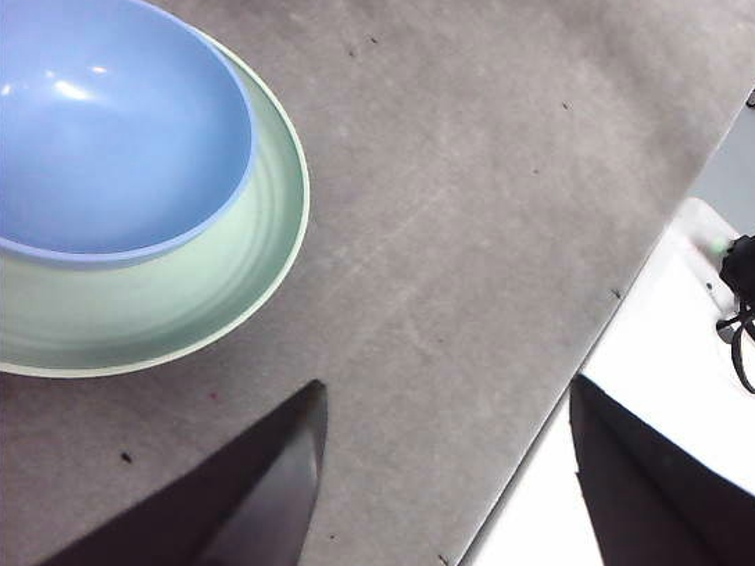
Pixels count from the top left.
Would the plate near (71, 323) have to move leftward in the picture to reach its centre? No
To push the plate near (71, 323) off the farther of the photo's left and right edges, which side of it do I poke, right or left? Left
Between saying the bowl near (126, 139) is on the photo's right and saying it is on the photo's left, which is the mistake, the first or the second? The first
